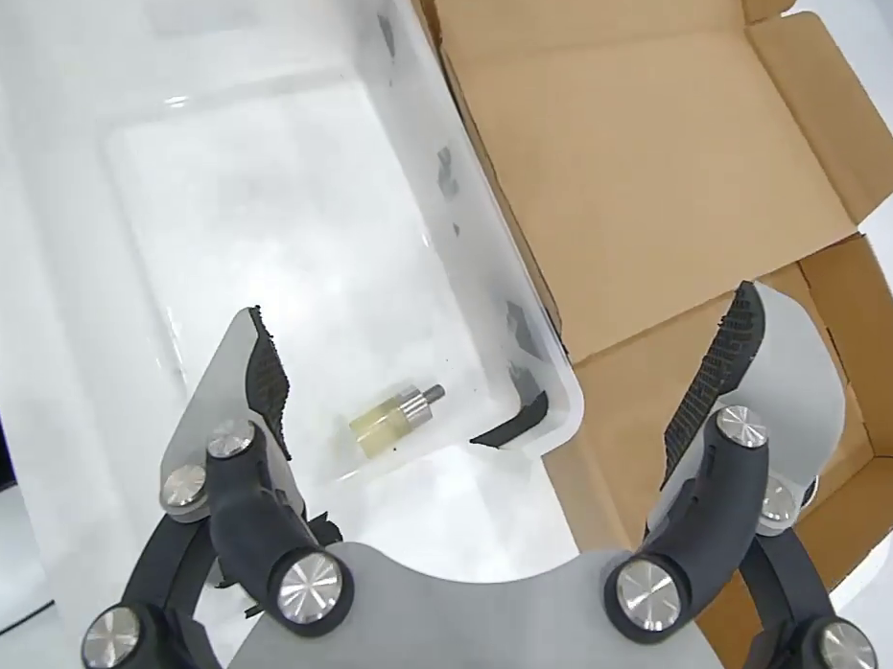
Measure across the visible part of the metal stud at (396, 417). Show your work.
Real size ≈ 5.8 cm
Edge pixels: (358, 442), (443, 388)
Size in pixels = √((443 - 358)² + (442 - 388)²) = 101 px
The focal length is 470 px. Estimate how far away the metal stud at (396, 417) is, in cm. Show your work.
Distance = focal length × real size / size in pixels = 470 × 5.8 / 101 = 27.0 cm
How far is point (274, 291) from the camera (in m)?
0.292
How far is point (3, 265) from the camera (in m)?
0.253
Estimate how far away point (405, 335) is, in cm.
30.9
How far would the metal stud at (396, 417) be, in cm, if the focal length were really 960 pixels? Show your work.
Distance = focal length × real size / size in pixels = 960 × 5.8 / 101 = 55.1 cm
